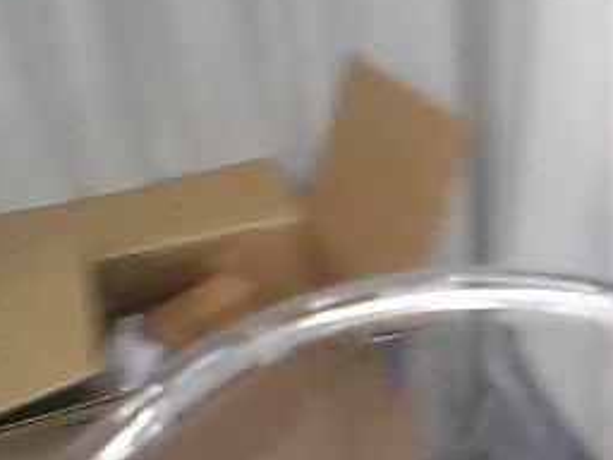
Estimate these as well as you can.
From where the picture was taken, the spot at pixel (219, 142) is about 1.74 m away.
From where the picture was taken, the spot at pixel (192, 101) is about 1.72 m away.
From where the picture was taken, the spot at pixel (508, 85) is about 1.70 m away.
